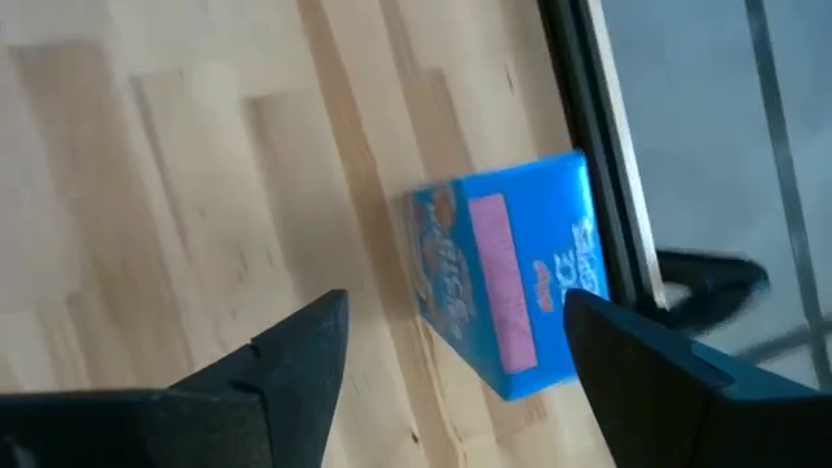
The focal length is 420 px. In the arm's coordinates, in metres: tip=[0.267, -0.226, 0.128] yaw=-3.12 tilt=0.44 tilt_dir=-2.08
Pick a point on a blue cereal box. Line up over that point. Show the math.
Blue cereal box: at (501, 222)
Going straight down, the gripper lands at: (387, 269)
Gap right in the image ≈ 0.015 m
Gap up in the image ≈ 0.022 m
Image right, in the arm's axes = (cos(yaw), sin(yaw)) = (cos(-3.12), sin(-3.12)) = (-1.000, -0.022)
Image up, in the arm's axes = (-sin(yaw), cos(yaw)) = (0.022, -1.000)
Move = gap right * image right + gap up * image up = 0.015 * (-1.000, -0.022) + 0.022 * (0.022, -1.000) = (-0.015, -0.022) m
Goal = tip + move = (0.267, -0.226) + (-0.015, -0.022) = (0.252, -0.248) m
Distance to move = sqrt((-0.015)^2 + (-0.022)^2) = 0.027 m
Lined up before the move (within 0.02 m)? 0.027 >= 0.02, so no
